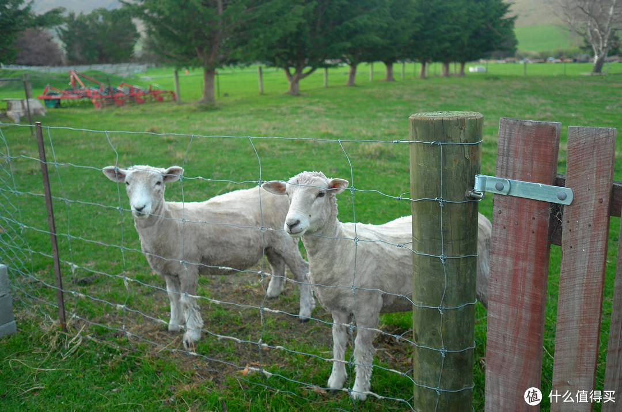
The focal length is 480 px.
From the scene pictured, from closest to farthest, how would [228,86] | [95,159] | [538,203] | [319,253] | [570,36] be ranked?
[538,203]
[319,253]
[95,159]
[228,86]
[570,36]

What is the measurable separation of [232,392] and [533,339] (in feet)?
7.57

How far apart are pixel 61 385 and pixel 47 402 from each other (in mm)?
185

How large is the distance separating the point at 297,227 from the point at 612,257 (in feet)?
15.3

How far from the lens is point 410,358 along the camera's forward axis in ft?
13.5

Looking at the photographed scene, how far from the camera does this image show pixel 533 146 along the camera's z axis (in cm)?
212

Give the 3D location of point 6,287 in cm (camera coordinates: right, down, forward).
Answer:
(-284, 76, 452)

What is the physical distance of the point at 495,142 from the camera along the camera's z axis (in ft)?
39.9

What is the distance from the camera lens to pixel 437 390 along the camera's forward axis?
2645 millimetres

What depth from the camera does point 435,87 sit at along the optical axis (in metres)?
32.7

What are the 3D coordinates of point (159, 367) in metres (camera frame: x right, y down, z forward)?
(-1.28, 1.37, 4.10)

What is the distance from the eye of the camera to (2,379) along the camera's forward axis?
3971 mm

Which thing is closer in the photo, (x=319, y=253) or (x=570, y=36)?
(x=319, y=253)

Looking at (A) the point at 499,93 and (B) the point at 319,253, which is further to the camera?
(A) the point at 499,93

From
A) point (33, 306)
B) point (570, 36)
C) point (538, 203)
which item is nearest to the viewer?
point (538, 203)

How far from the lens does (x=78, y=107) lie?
2642cm

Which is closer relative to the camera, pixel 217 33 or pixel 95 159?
pixel 95 159

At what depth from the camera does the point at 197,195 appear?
8906mm

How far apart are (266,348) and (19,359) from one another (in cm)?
214

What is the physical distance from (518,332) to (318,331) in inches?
104

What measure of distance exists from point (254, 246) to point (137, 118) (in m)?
17.6

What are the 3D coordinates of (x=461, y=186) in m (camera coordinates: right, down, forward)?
(0.73, -0.09, 2.34)

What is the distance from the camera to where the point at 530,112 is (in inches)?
707
